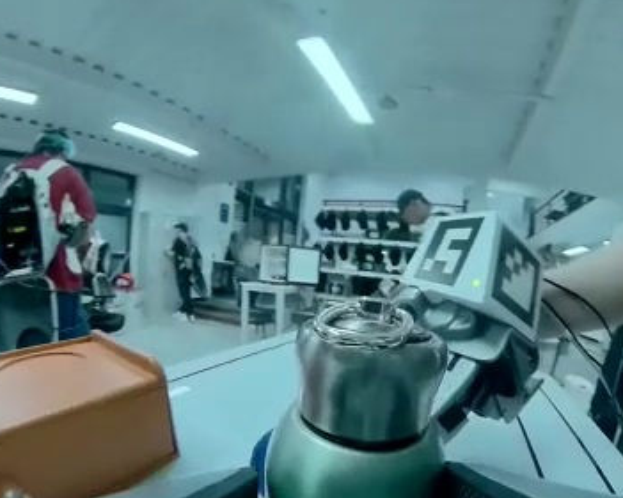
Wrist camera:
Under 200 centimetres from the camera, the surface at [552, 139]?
no
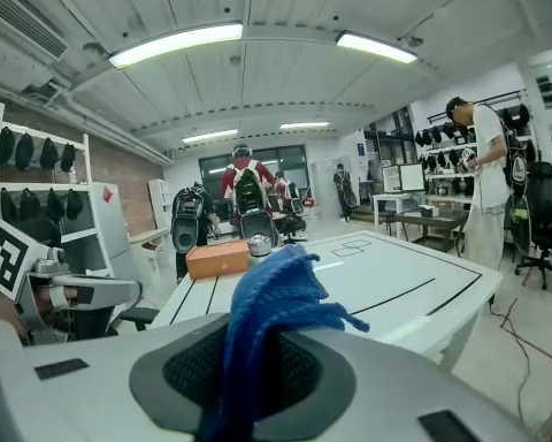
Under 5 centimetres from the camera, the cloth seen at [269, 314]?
no
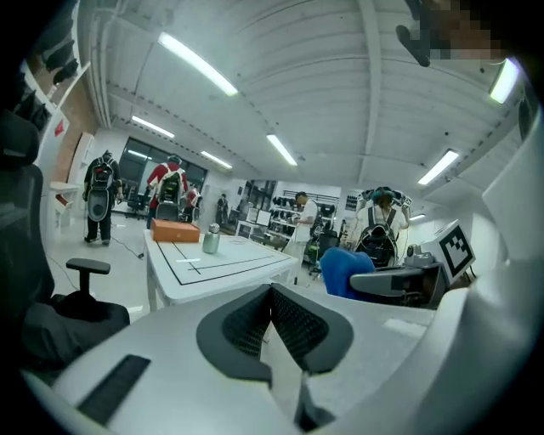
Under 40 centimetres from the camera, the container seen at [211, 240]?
no
